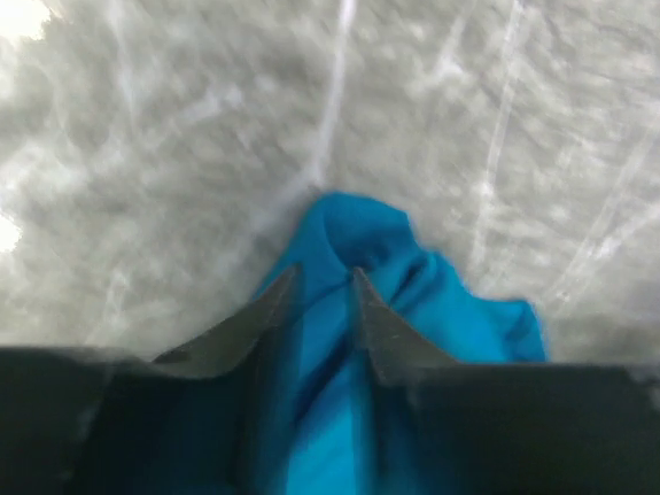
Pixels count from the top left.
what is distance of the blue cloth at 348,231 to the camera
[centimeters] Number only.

22.2

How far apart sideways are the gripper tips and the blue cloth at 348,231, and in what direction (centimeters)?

right by 0.8

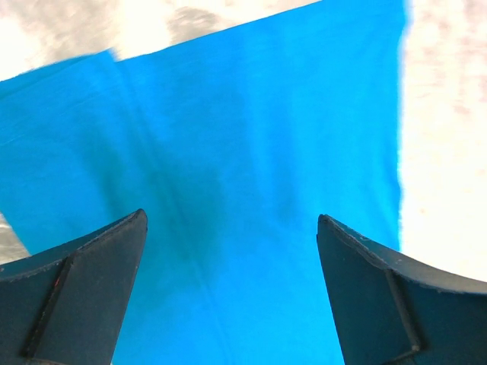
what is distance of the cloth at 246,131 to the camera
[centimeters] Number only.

23.9

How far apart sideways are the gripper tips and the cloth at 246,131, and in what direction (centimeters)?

right by 0.8

